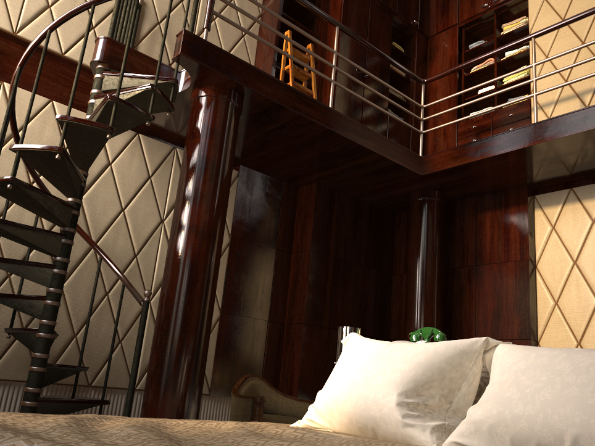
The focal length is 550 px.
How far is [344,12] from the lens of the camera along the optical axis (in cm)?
503

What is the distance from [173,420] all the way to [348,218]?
3.60m

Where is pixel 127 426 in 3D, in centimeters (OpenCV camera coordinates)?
(-33, 40, 107)

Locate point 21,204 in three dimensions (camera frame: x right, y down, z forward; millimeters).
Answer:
(-1427, -96, 2849)

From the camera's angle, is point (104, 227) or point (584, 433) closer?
point (584, 433)

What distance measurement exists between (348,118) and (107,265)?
194 centimetres

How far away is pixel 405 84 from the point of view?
5.69 m

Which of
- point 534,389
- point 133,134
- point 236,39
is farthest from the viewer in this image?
point 236,39

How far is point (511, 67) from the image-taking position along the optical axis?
17.2 ft

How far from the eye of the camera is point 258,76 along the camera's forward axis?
341cm

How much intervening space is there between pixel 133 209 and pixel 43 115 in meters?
0.82

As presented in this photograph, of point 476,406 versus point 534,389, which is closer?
point 534,389

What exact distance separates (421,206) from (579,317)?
1.47m

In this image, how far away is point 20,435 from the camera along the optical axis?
0.79m

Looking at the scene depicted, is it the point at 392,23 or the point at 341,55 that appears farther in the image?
the point at 392,23

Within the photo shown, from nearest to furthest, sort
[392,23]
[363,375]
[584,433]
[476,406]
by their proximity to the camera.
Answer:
[584,433] → [476,406] → [363,375] → [392,23]

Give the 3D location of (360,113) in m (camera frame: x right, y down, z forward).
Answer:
(0.57, -0.99, 4.95)

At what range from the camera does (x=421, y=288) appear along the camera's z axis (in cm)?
445

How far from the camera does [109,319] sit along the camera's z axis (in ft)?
11.9

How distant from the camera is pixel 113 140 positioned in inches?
151

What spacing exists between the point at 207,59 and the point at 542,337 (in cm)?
308

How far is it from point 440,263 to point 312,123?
5.58 feet

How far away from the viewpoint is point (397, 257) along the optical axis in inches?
205
